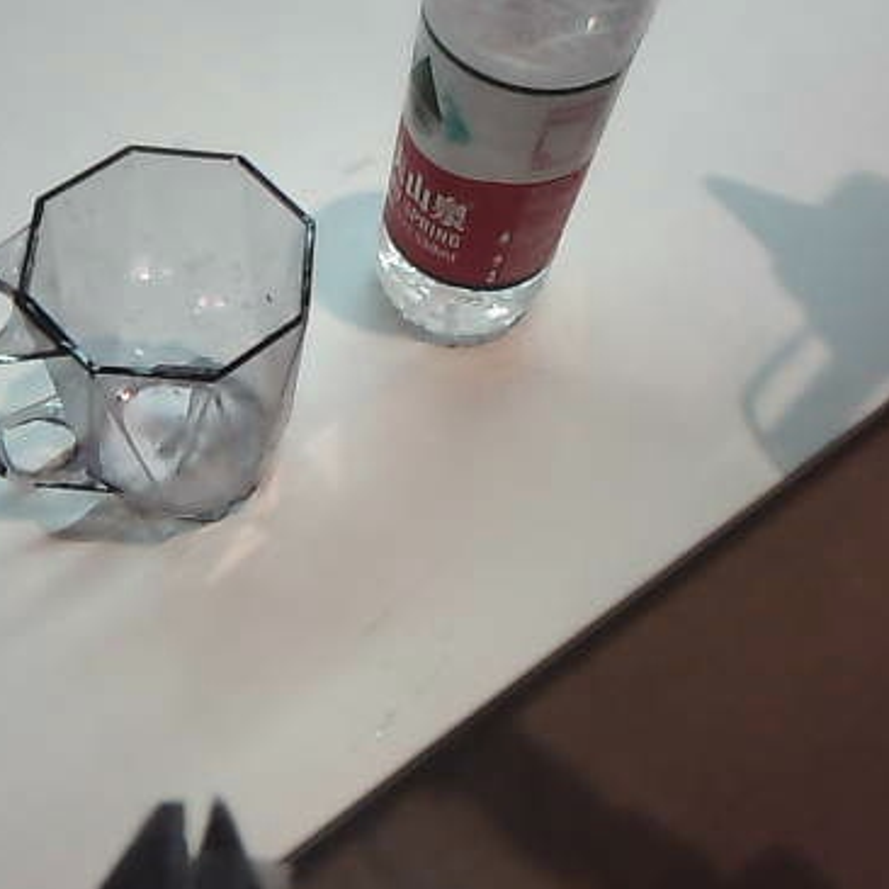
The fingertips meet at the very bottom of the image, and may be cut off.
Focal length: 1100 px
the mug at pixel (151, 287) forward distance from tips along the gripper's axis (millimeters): 262
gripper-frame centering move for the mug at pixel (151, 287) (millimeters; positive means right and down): (-41, 58)
